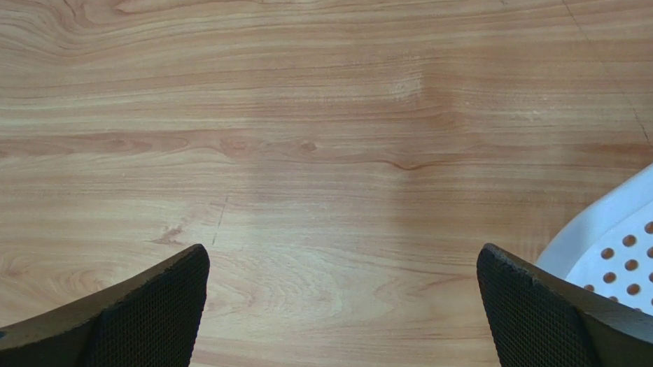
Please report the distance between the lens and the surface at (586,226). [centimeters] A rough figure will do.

Approx. 15 centimeters.

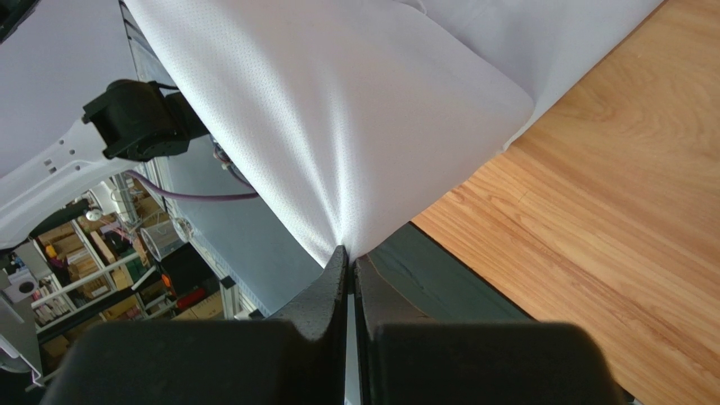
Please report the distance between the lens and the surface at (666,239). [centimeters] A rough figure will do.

Approx. 21 centimeters.

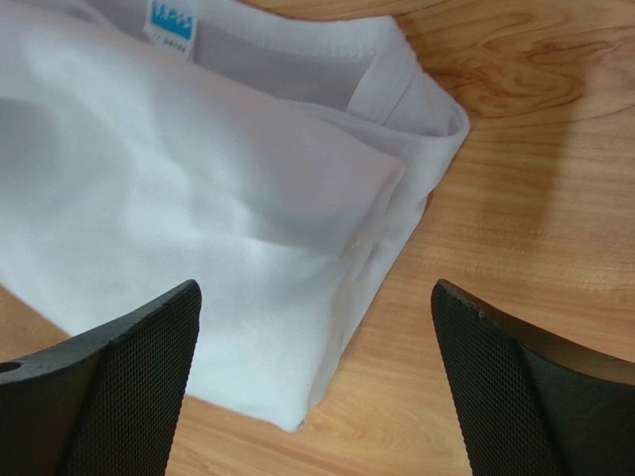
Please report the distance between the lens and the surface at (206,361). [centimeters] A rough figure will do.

Approx. 20 centimeters.

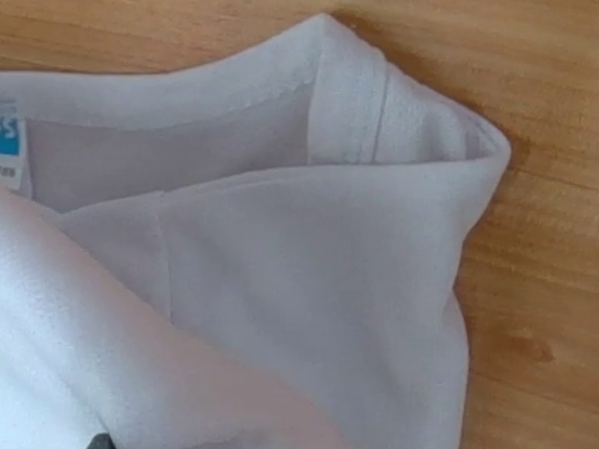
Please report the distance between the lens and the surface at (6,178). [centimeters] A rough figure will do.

Approx. 24 centimeters.

